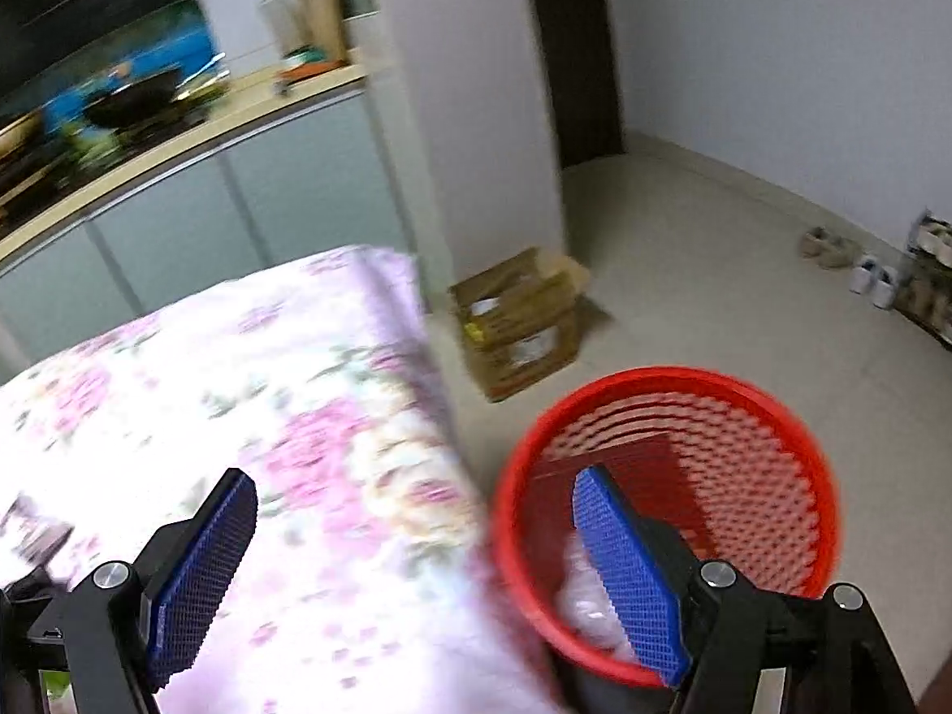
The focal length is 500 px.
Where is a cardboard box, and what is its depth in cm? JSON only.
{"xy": [517, 310], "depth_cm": 110.5}
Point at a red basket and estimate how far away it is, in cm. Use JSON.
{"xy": [702, 450], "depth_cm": 32.2}
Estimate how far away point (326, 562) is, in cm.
25.0
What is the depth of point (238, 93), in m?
1.352
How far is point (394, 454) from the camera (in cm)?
29.7
